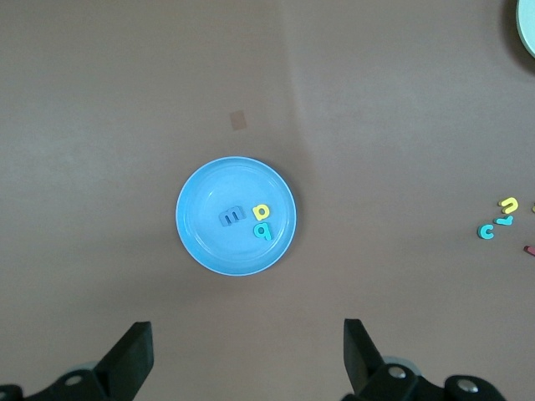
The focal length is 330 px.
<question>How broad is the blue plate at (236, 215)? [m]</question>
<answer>0.198 m</answer>
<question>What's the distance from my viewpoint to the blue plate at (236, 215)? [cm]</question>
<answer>54.7 cm</answer>
